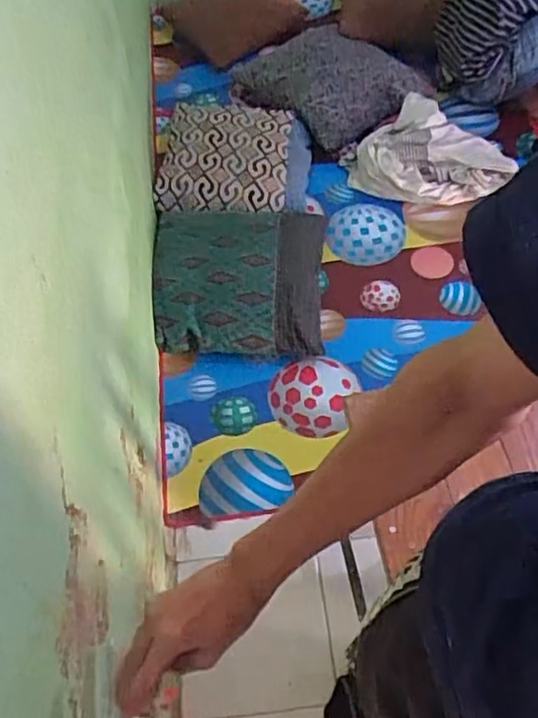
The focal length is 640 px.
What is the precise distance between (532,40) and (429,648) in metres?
1.82

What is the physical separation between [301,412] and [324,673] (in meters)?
0.55

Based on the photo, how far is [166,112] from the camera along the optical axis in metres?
2.07

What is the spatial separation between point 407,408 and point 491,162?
1.55 meters

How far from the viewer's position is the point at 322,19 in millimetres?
2400

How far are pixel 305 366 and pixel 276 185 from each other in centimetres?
53.8

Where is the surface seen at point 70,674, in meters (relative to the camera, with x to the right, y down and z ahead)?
(-0.223, 0.354, 0.721)

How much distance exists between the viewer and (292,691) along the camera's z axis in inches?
47.27

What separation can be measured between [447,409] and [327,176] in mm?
1477

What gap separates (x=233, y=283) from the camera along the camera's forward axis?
1.57 meters

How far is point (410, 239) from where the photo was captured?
1.75m

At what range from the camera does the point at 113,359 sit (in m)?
1.17

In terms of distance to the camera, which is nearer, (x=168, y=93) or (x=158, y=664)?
(x=158, y=664)

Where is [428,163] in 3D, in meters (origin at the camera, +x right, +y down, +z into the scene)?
(0.443, -0.545, 1.774)

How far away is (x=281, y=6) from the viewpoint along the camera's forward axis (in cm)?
224.3

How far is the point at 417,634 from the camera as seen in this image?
1.644ft

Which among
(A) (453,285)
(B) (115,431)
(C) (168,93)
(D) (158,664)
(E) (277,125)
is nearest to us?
(D) (158,664)

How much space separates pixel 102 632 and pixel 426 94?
1.77 meters

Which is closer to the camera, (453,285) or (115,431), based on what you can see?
(115,431)

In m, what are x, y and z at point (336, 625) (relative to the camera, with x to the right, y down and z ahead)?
(0.128, 0.501, 1.214)

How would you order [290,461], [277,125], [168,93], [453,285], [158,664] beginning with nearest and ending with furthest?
[158,664]
[290,461]
[453,285]
[277,125]
[168,93]

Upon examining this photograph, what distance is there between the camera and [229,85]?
2.06 metres

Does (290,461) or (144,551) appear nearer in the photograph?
(144,551)
